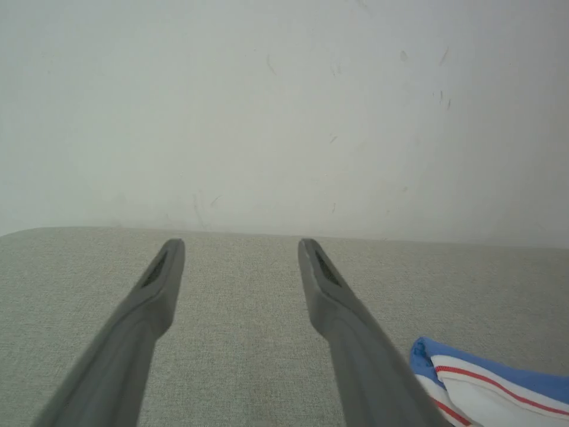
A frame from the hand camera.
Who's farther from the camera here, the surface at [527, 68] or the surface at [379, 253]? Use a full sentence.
Depth comparison of the surface at [527, 68] and the surface at [379, 253]: the farther is the surface at [527, 68].
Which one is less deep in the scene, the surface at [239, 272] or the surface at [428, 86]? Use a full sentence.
Of the two, the surface at [239, 272] and the surface at [428, 86], the one nearest the camera is the surface at [239, 272].
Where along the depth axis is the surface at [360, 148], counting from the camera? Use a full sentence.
The distance from the camera to the surface at [360, 148] is 20.9 in.
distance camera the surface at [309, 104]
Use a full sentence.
The depth of the surface at [309, 104] is 19.2 in.
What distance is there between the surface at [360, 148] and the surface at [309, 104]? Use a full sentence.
From the surface at [360, 148] to the surface at [309, 104] it is 4.8 in.
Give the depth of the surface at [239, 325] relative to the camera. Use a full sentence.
The surface at [239, 325] appears at a camera distance of 10.1 in.
